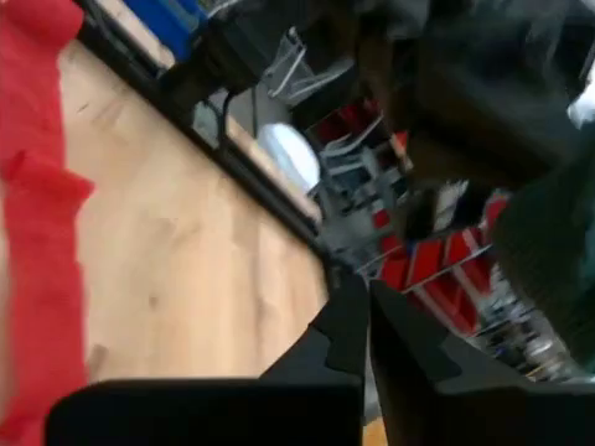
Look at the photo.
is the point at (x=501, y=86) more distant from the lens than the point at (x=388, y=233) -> no
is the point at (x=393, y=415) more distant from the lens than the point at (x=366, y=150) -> no
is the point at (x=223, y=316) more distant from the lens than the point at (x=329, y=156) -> no
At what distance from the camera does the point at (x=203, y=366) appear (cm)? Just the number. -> 35
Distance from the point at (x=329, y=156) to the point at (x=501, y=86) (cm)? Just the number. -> 349
